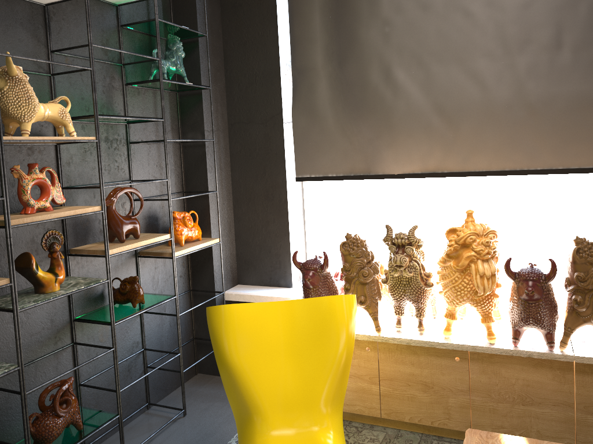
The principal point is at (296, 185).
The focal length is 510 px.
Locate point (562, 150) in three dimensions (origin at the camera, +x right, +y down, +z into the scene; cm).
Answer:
(146, -19, 281)

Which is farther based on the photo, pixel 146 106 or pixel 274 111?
pixel 274 111

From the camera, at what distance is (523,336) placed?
253 cm

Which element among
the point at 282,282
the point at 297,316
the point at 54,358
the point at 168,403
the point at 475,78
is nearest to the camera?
the point at 297,316

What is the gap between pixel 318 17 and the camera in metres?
3.31

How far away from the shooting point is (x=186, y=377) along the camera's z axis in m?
3.44

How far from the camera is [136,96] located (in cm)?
306

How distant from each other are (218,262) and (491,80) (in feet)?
6.82

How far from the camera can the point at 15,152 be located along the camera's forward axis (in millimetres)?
2323

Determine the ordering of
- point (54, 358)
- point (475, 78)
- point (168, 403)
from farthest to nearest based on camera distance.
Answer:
1. point (168, 403)
2. point (475, 78)
3. point (54, 358)

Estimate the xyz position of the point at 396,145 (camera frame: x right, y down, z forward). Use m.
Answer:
(0.61, -0.24, 3.15)

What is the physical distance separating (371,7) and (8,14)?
6.47 feet

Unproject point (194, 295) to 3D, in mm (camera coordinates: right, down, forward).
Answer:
(-700, 764, 3527)

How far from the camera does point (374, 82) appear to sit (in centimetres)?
317

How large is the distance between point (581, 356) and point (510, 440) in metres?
0.53

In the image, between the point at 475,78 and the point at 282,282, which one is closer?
the point at 475,78

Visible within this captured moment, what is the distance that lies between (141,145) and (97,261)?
741 millimetres

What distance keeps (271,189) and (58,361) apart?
1663 mm

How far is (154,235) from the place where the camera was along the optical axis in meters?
2.90

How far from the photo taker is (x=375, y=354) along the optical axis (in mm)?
2697

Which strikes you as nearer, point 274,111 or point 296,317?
point 296,317

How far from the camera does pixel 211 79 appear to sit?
3475 mm

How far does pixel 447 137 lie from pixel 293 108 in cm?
102
